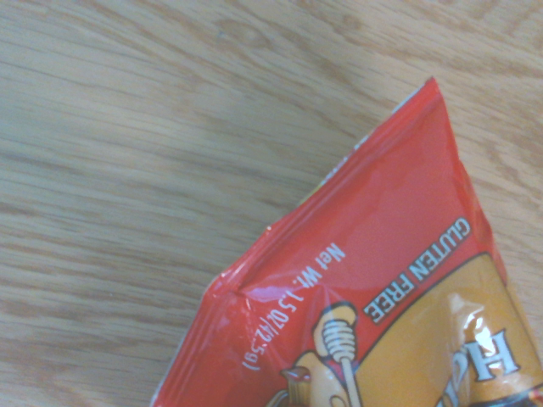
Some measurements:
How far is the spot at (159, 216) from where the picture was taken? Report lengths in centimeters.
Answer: Depth: 15.4 cm.
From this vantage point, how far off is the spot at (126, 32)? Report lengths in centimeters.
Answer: 15.0 cm from the camera.
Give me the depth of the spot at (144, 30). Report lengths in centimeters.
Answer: Estimated at 15.1 cm.
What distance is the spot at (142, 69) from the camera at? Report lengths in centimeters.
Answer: Estimated at 15.1 cm.
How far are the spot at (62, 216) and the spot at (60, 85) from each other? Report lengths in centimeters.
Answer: Looks like 3.7 cm.
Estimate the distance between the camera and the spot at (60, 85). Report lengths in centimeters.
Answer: 14.6 cm, roughly.
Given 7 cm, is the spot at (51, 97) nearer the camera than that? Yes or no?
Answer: No.
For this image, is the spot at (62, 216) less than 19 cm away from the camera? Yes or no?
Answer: Yes.
